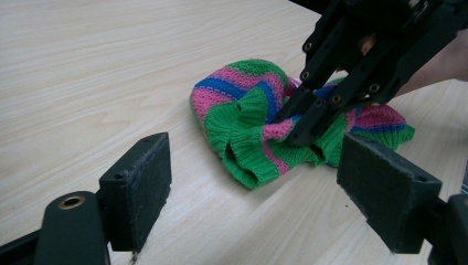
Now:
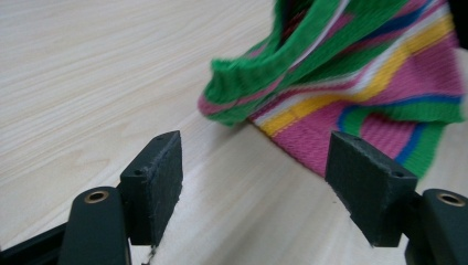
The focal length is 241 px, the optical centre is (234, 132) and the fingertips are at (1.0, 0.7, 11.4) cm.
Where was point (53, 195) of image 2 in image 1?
[82, 143]
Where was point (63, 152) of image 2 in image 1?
[91, 113]
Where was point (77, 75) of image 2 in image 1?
[105, 55]
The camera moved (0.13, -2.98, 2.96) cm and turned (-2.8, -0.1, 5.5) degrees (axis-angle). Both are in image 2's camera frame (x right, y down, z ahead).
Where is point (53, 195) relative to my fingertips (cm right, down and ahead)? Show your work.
Same point in image 1: (82, 143)
Lens distortion: small
Without the rotation = (82, 143) rotated by (2.8, 0.1, -5.5) degrees = (84, 146)
Shift in y = 146 - 195 = -49 px
Pixels from centre = 146 - 132 = 14 px
Depth = (focal length * move down - pixels from centre * move ahead) / shift = (241 * (-2.98) - 14 * 2.96) / (-49) = (-718.18 - 41.44) / (-49) = -759.62 / (-49) = 15.5 cm
Right of the camera ~ -11.8 cm
Down from the camera ~ 4.1 cm
From the fingertips = (right, down, depth) - fingertips = (-11.8, 4.1, 15.5) - (1.0, 0.7, 11.4) = (-12.8, 3.4, 4.1) cm
Would the fingertips close on that exact spot? no
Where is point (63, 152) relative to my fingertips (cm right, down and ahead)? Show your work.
Same point in image 1: (91, 113)
Lens distortion: small
Without the rotation = (91, 113) rotated by (2.8, 0.1, -5.5) degrees = (89, 115)
Shift in y = 115 - 152 = -37 px
Pixels from centre = 115 - 132 = -17 px
Depth = (focal length * move down - pixels from centre * move ahead) / shift = (241 * (-2.98) - (-17) * 2.96) / (-37) = (-718.18 - (-50.32)) / (-37) = -667.86 / (-37) = 18.1 cm
Right of the camera ~ -13.0 cm
Down from the camera ~ 1.5 cm
From the fingertips = (right, down, depth) - fingertips = (-13.0, 1.5, 18.1) - (1.0, 0.7, 11.4) = (-14.0, 0.8, 6.7) cm
Would the fingertips close on that exact spot? no
